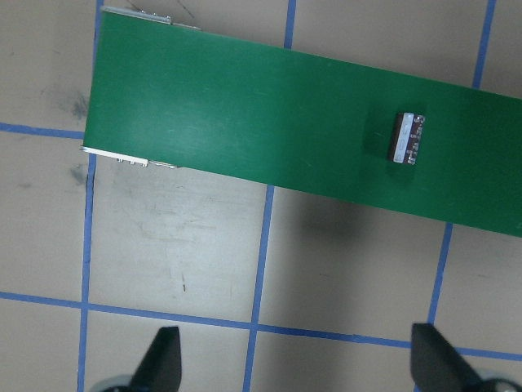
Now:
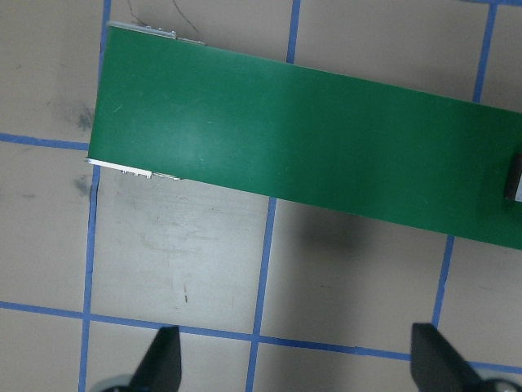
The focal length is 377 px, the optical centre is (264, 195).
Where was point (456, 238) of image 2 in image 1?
[454, 225]
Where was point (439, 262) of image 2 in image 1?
[437, 250]
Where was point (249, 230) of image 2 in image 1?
[247, 219]
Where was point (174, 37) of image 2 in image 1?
[169, 22]
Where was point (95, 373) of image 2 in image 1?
[93, 360]
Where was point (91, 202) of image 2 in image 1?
[88, 192]
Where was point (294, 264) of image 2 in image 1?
[293, 252]
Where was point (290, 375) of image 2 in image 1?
[289, 362]
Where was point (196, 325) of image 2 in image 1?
[194, 314]
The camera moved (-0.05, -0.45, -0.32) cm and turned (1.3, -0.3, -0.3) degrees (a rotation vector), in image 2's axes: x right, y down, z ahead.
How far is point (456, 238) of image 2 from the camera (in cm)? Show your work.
Match in image 1: (454, 225)
Lens distortion: small
With the camera's turn undone = (454, 225) rotated by (-1.3, 0.3, 0.3) degrees = (457, 235)
Parallax in y = 235 - 238 = -3 px, too small to triangulate
Depth ≈ 50.7 cm
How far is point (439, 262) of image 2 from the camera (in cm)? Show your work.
Match in image 1: (437, 250)
Lens distortion: small
With the camera's turn undone = (437, 250) rotated by (-1.3, 0.3, 0.3) degrees = (440, 260)
Parallax in y = 260 - 262 = -2 px, too small to triangulate
Depth ≈ 51.1 cm
